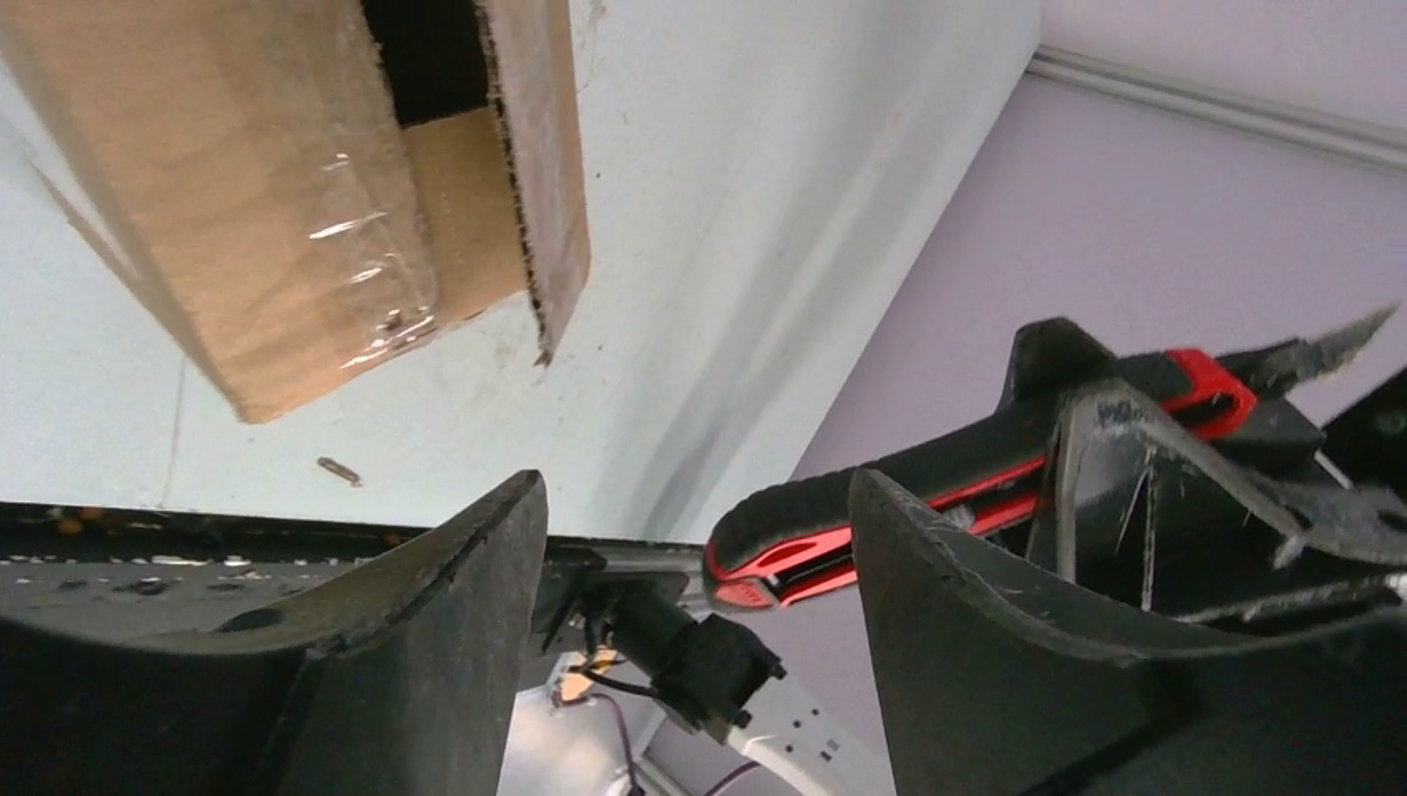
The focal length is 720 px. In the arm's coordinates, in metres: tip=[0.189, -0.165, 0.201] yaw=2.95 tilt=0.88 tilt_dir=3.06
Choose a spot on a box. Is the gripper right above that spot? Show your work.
Box: at (314, 206)
Where the gripper would land: (245, 183)
Error right in the image ≈ -0.023 m (measured parallel to the ground, though from here the point appears right of the landing spot)
Error up in the image ≈ 0.047 m (measured parallel to the ground, though from here the point appears below the landing spot)
Image right, in the arm's axes = (cos(yaw), sin(yaw)) = (cos(2.95), sin(2.95)) = (-0.982, 0.190)
Image up, in the arm's axes = (-sin(yaw), cos(yaw)) = (-0.190, -0.982)
Move = error right * image right + error up * image up = -0.023 * (-0.982, 0.190) + 0.047 * (-0.190, -0.982) = (0.014, -0.051) m
Target = tip + move = (0.189, -0.165) + (0.014, -0.051) = (0.203, -0.216) m
Distance to move = sqrt(0.014^2 + (-0.051)^2) = 0.053 m
Lined up (within 0.02 m)? 0.053 >= 0.02, so no
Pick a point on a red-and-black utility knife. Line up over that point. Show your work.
Red-and-black utility knife: at (778, 559)
Where the gripper would land: (245, 183)
Error right in the image ≈ 0.018 m
Error up in the image ≈ -0.040 m
Image right, in the arm's axes = (cos(yaw), sin(yaw)) = (cos(2.95), sin(2.95)) = (-0.982, 0.190)
Image up, in the arm's axes = (-sin(yaw), cos(yaw)) = (-0.190, -0.982)
Move = error right * image right + error up * image up = 0.018 * (-0.982, 0.190) + (-0.040) * (-0.190, -0.982) = (-0.010, 0.043) m
Target = tip + move = (0.189, -0.165) + (-0.010, 0.043) = (0.179, -0.122) m
Distance to move = sqrt((-0.010)^2 + 0.043^2) = 0.044 m
Lined up to begin with (within 0.02 m)? 0.044 >= 0.02, so no
